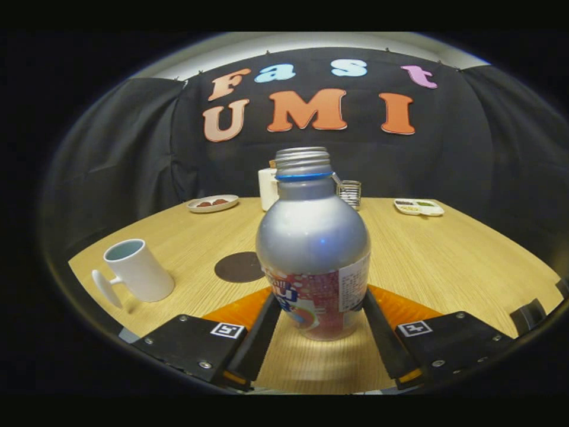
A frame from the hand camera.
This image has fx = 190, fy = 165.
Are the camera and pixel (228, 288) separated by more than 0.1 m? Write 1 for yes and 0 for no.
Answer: 1
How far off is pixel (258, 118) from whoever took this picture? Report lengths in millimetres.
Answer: Pixel (258, 118) sits about 839 mm away.
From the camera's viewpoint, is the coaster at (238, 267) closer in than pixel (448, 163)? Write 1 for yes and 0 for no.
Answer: 1
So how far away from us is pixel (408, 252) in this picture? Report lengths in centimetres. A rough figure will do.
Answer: It's 30 cm away.
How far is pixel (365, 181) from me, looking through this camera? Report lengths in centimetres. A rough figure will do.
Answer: Around 78 cm.
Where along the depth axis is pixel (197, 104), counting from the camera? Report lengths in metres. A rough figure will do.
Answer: Roughly 0.90 m from the viewpoint.
